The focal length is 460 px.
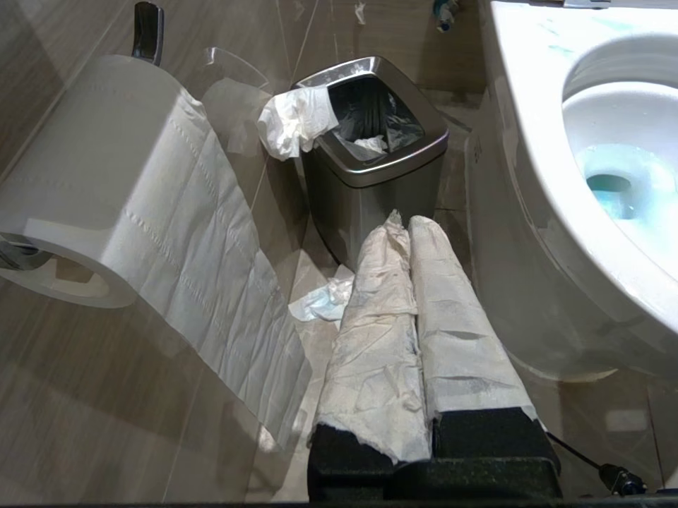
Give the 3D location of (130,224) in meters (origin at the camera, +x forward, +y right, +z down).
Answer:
(0.203, -0.090, -0.013)

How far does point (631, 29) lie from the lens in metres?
0.54

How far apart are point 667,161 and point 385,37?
649 mm

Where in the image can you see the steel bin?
[370, 141]

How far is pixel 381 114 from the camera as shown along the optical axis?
2.469ft

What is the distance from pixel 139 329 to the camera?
37.9 centimetres

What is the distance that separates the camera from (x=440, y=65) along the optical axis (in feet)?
3.50

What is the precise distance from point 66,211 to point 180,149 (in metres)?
0.06

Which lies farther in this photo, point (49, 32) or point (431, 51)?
point (431, 51)

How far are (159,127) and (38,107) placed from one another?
92mm

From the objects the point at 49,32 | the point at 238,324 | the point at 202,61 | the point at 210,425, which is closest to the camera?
the point at 49,32

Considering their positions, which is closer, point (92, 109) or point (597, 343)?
point (92, 109)

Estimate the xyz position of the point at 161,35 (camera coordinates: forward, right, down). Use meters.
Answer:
(0.238, -0.089, -0.110)

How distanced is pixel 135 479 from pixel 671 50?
74.7cm

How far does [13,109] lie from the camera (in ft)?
0.80

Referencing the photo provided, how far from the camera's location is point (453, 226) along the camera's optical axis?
3.024ft

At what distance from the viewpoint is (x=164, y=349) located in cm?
41.9

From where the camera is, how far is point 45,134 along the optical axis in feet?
0.69
